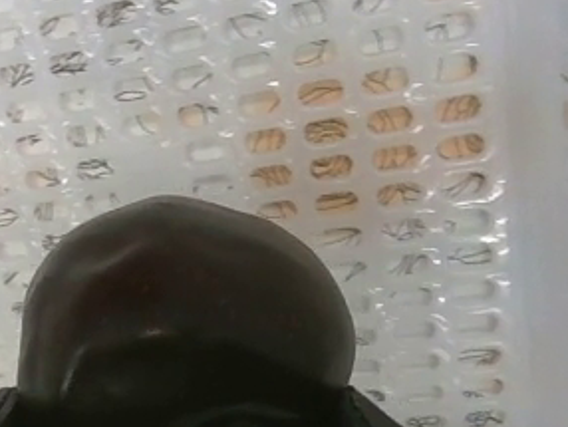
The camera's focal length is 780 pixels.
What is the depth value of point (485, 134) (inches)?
Approx. 7.9 in.

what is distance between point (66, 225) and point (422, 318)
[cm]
Approx. 10.2 cm.

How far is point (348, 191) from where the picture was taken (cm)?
Approx. 20.6 cm.

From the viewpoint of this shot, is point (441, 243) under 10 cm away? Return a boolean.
False

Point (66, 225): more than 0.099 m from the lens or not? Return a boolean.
True

